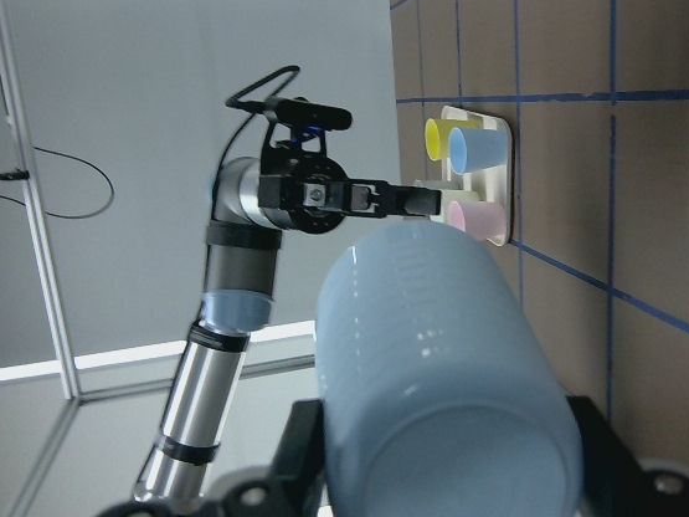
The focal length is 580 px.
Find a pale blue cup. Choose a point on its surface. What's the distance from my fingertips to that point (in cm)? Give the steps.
Where the fingertips would meet: at (442, 426), depth ≈ 16.0 cm
Pale blue cup: at (476, 149), depth ≈ 92.0 cm
Forward = object depth − fingertip depth = 92.0 − 16.0 = 76.0 cm
Right of the fingertips ≈ 11.0 cm
Down from the fingertips ≈ -16.8 cm
Distance = √(forward² + right² + down²) = √(76.0² + 11.0² + (-16.8)²) = 78.6 cm
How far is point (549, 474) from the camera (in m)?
0.124
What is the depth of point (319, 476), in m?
0.136
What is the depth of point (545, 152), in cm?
84.5
